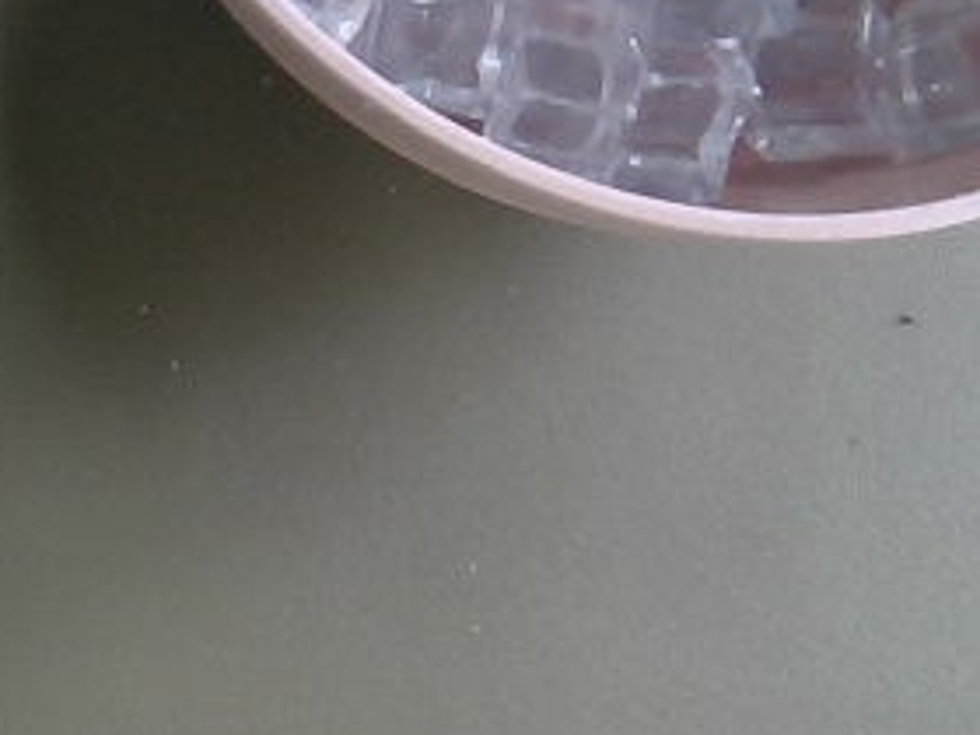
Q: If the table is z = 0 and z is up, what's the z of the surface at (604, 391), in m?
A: 0.000 metres.
